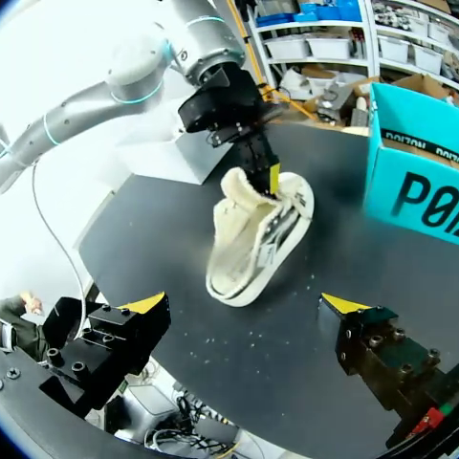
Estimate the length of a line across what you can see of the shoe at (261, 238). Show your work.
Actual span ≈ 13.2 cm
Edge pixels: (215, 233), (297, 243)
Apparent span = √((297 − 215)² + (243 − 233)²) = 83 px
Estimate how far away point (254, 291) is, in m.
0.30
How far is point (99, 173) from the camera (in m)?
1.19
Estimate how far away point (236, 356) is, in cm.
26.2
